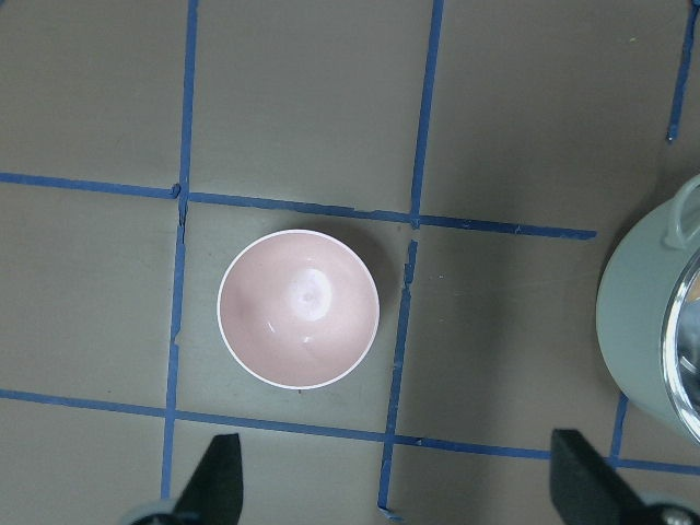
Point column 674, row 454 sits 53.2 centimeters from the camera.
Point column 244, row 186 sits 51.8 centimeters from the camera.
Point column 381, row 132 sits 50.5 centimeters from the camera.
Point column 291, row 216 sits 52.0 centimeters from the camera.
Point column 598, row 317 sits 49.6 centimeters from the camera.
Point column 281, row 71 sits 50.2 centimeters from the camera.
